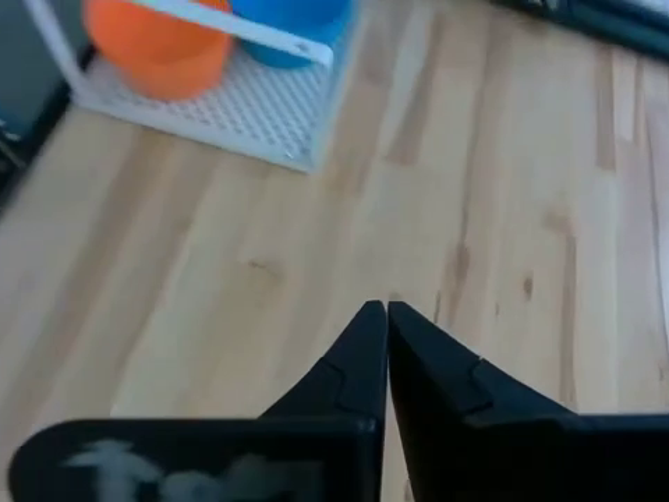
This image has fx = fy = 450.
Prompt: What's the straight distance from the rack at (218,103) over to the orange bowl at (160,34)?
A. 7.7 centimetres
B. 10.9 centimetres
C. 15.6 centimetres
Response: A. 7.7 centimetres

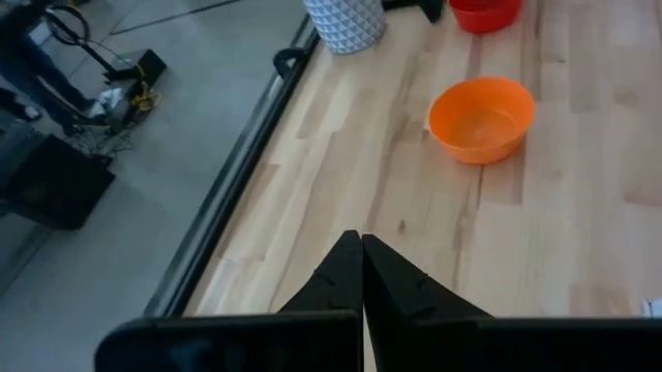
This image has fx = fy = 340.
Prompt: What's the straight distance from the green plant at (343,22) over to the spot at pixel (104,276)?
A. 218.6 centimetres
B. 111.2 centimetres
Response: A. 218.6 centimetres

